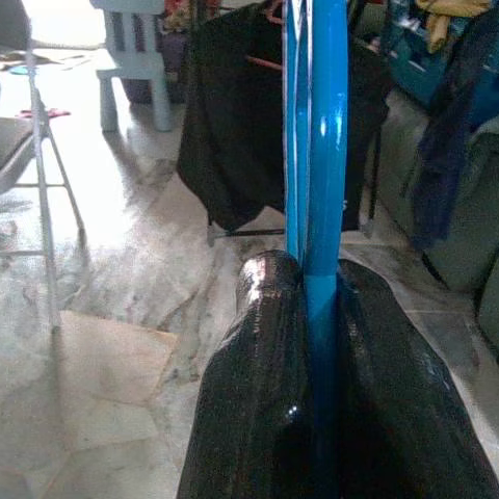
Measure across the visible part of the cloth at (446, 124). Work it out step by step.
True size ≈ 7.5 cm
Edge pixels: (429, 120), (468, 130)
Size in pixels = √((468 − 429)² + (130 − 120)²) = 40 px
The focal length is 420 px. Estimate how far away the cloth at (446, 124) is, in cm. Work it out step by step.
Distance = focal length × true size ÷ size in pixels = 420 × 7.5 ÷ 40 = 78.8 cm
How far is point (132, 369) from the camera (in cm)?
91.2
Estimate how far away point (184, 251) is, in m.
1.22
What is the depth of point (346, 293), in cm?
7.7
